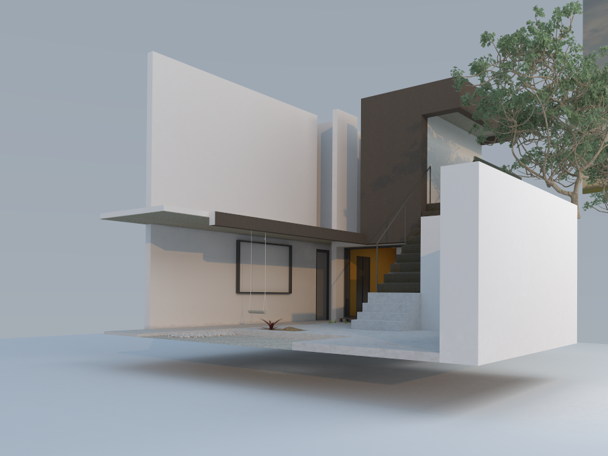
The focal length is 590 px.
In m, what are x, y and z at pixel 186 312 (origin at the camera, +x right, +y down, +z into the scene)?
(-2.60, 1.86, 13.02)

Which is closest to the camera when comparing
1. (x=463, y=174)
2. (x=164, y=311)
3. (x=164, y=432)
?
(x=164, y=432)

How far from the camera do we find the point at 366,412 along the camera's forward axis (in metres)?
7.11

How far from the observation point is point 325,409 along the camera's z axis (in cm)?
727

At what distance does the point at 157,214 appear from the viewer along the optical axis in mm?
10996

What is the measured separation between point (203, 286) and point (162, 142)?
3.25 metres

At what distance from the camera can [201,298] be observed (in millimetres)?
13396

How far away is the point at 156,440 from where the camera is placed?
5.71 m

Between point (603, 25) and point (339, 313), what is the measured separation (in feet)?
54.8

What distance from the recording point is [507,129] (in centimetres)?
1285

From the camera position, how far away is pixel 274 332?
10.8 metres

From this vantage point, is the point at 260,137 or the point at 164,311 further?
the point at 260,137

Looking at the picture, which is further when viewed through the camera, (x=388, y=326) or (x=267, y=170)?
(x=267, y=170)

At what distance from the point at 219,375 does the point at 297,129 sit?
26.8 ft

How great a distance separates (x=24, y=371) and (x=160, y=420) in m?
5.33

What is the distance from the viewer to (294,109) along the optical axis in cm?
1639

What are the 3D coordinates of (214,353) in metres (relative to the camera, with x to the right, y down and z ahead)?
(-2.15, 3.00, 14.05)

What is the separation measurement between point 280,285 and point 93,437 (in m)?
9.79

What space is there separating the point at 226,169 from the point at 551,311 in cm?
824

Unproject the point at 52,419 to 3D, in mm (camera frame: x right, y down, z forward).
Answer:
(-2868, 2178, 6659)

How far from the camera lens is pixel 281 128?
1594cm

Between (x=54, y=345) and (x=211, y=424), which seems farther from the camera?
(x=54, y=345)

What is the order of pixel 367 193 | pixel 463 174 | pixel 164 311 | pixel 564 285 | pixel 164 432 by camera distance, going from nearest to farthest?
pixel 164 432
pixel 463 174
pixel 564 285
pixel 164 311
pixel 367 193
